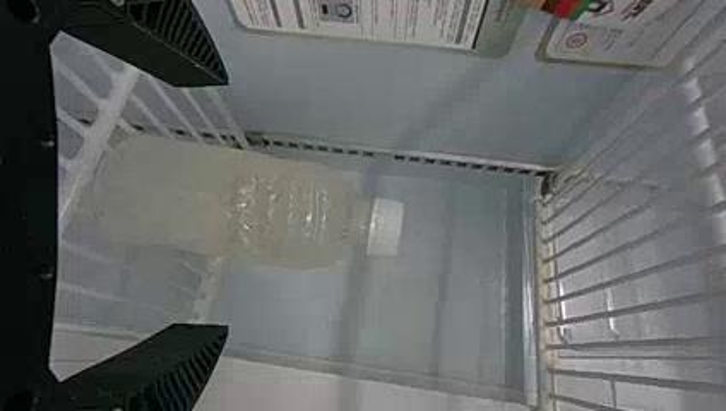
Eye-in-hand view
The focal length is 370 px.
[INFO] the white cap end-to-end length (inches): 1.1
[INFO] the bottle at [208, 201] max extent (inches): 5.9
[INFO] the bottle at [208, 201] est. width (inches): 2.0
